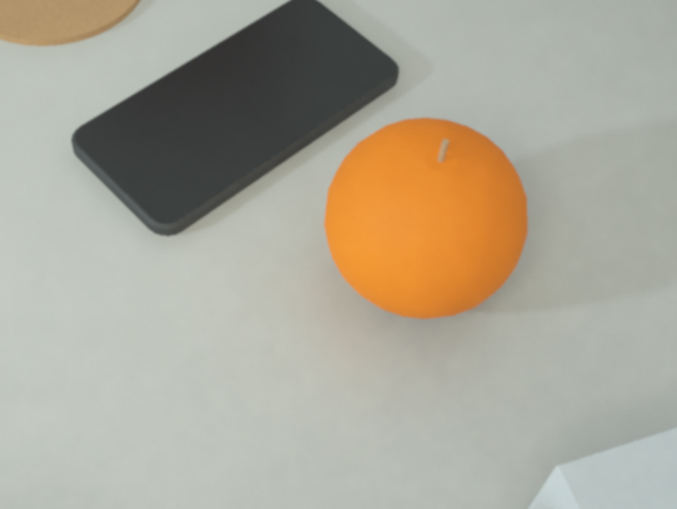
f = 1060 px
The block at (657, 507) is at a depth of 13.6 in.
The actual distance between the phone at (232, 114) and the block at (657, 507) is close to 9.7 in.
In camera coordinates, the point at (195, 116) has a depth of 18.7 in.
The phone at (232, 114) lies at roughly 18.8 in from the camera.
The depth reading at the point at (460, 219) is 15.0 in.
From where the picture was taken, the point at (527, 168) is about 19.1 in away.
